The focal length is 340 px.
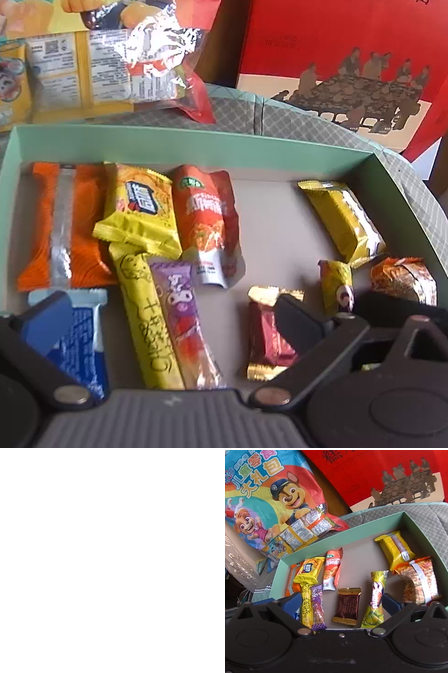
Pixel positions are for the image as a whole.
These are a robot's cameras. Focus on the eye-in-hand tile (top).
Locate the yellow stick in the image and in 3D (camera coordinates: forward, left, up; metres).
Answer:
[147,323], at (0.203, 0.046, -0.062)

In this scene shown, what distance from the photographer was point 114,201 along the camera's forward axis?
0.23 m

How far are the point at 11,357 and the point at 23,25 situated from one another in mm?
285

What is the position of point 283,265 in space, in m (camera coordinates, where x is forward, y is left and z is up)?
(0.299, -0.053, -0.037)

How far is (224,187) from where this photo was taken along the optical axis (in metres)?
0.32

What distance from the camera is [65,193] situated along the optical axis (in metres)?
0.24

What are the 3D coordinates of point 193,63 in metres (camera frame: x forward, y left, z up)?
(0.339, 0.029, 0.173)

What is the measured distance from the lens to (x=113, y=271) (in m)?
0.23

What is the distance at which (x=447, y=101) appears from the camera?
515 millimetres

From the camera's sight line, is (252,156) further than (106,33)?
Yes

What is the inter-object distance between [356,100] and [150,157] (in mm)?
341

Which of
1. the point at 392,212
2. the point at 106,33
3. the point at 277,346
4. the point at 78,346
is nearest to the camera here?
the point at 78,346

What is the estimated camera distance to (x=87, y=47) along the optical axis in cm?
26.5

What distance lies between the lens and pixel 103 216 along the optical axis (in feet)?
0.73

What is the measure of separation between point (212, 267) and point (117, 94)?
0.20 meters

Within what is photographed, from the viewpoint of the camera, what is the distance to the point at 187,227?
27.4cm

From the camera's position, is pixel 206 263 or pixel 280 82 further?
pixel 280 82

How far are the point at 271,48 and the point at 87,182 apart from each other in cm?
27.5
